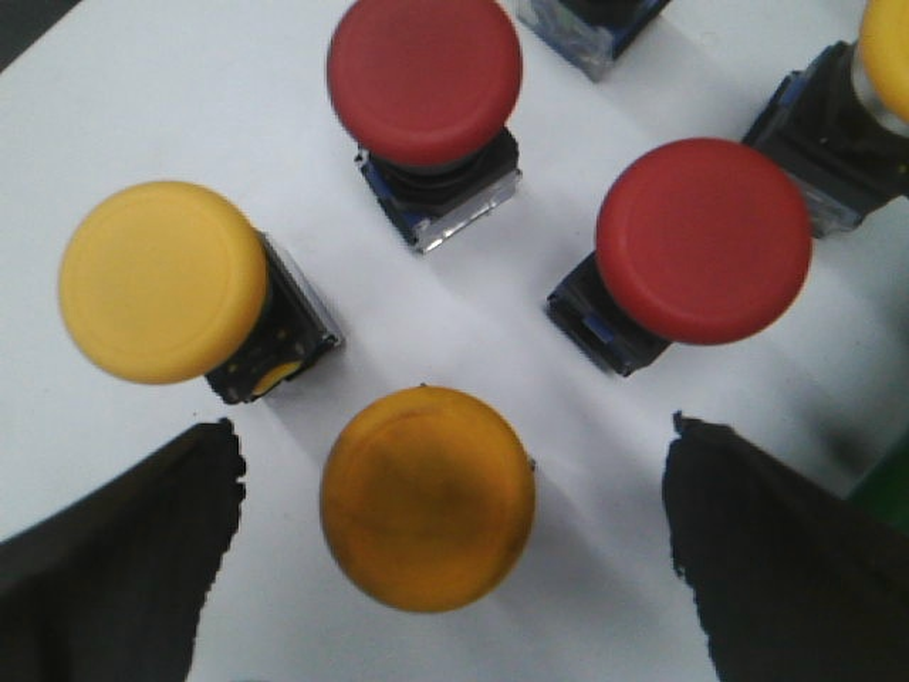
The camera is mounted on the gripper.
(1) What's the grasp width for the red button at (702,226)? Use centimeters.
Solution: Approximately 3.8 centimeters.
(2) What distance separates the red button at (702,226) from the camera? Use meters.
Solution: Approximately 0.126 meters.
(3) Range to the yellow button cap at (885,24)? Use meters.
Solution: Approximately 0.130 meters.
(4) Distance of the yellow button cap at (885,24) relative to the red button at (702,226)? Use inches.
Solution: Approximately 2.0 inches.
